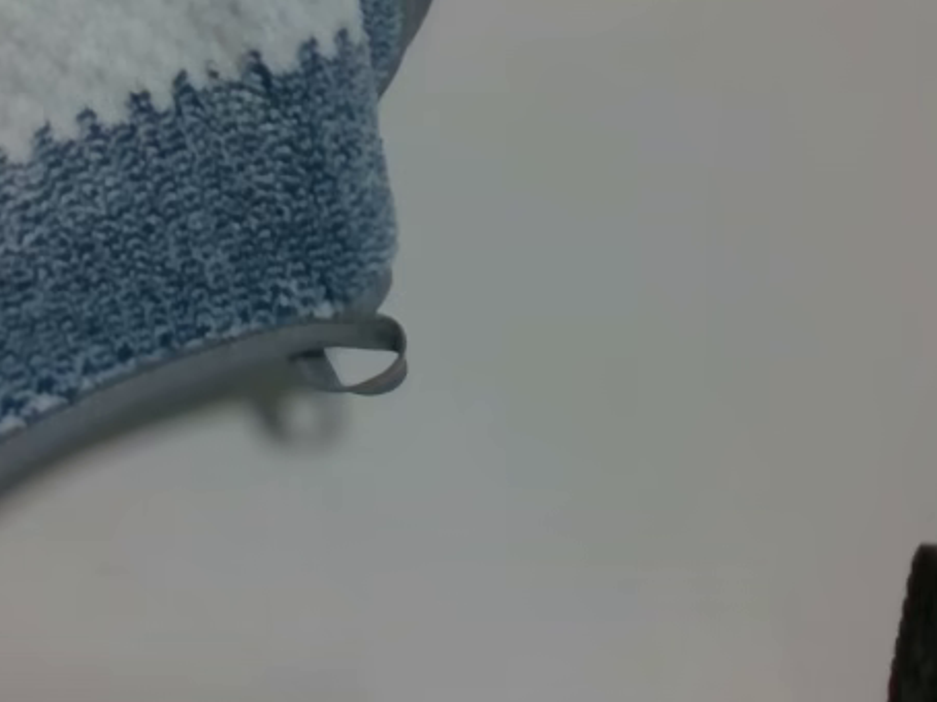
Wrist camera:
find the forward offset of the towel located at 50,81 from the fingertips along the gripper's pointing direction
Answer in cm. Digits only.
11.2
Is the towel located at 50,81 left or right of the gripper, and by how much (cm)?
5.4 left
